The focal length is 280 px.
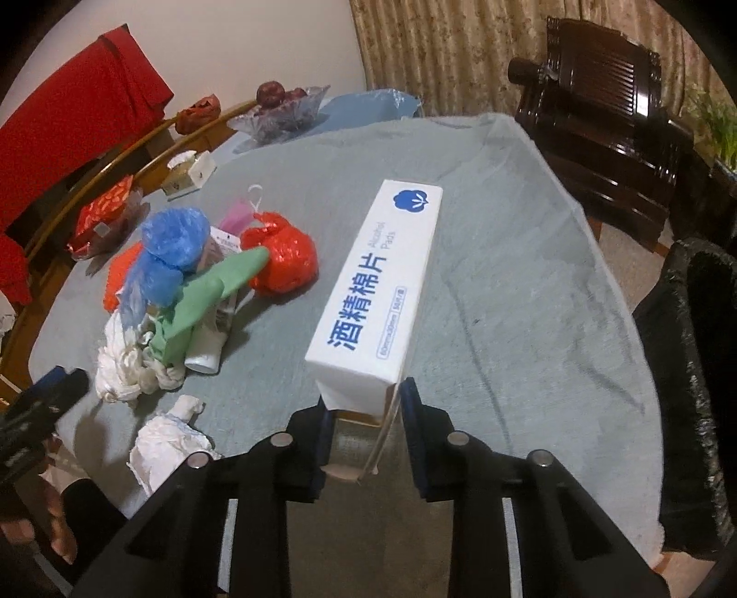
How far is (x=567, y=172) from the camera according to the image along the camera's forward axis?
86.9 centimetres

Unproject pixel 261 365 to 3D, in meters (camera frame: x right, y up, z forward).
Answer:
(-0.076, -0.037, 0.191)

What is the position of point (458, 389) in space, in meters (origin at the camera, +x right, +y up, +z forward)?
(0.051, -0.044, 0.152)

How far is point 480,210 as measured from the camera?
24.1 centimetres

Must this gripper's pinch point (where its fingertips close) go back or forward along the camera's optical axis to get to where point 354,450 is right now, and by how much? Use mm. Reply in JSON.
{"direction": "back", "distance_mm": 24}

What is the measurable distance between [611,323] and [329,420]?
0.19 meters

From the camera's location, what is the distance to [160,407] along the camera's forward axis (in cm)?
18.4

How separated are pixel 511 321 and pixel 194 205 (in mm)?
536

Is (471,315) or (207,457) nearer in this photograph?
(207,457)

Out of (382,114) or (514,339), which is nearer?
(514,339)

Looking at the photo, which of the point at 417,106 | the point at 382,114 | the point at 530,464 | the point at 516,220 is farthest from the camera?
the point at 417,106

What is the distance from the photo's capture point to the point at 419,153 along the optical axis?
333mm

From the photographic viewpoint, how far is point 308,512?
125 millimetres

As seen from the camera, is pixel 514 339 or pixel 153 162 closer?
pixel 514 339

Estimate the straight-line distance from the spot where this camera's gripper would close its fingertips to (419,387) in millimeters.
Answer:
41

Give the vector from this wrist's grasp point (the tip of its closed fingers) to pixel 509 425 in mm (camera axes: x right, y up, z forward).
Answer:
(76, -25, 3)

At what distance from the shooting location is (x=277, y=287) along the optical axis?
0.21m

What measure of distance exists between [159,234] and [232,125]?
565 mm

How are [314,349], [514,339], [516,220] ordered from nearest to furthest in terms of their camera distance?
1. [314,349]
2. [514,339]
3. [516,220]

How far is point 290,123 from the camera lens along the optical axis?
0.53 meters

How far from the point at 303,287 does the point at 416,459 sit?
179 mm

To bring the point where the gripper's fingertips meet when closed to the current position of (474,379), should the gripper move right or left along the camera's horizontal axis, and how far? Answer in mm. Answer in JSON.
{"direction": "right", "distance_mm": 60}

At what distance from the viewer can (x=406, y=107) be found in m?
0.76

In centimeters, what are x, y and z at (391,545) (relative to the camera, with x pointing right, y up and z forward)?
(1.1, -11.7, 10.7)

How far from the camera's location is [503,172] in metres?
0.27

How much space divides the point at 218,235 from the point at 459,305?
0.22 metres

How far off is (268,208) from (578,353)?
0.36 m
